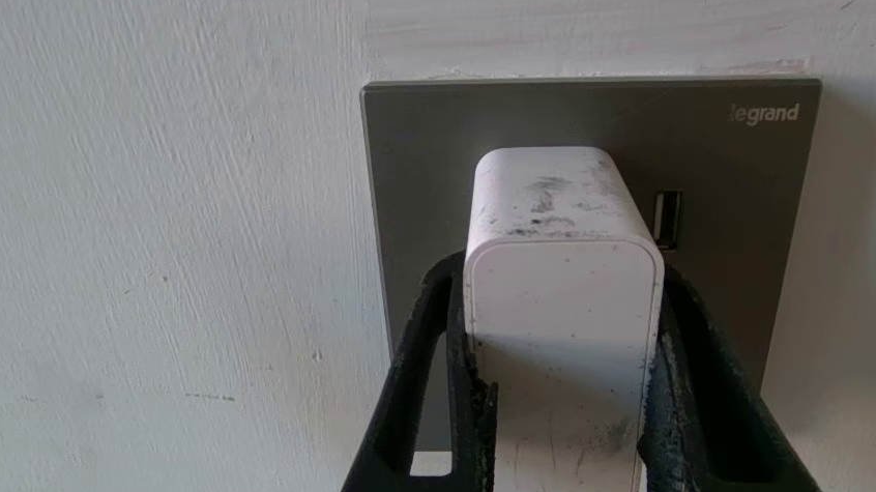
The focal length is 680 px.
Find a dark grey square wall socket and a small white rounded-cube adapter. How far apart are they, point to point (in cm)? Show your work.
Dark grey square wall socket: at (723, 181), depth ≈ 13.7 cm
Small white rounded-cube adapter: at (561, 326), depth ≈ 10.6 cm
Difference in the image plane ≈ 4.6 cm
Depth difference = 13.7 - 10.6 = 3.1 cm
Total distance = √(difference in the image plane² + depth difference²) = √(4.6² + 3.1²) = 5.5 cm
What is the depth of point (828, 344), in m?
0.161
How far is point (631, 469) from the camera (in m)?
0.119
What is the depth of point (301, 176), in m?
0.146
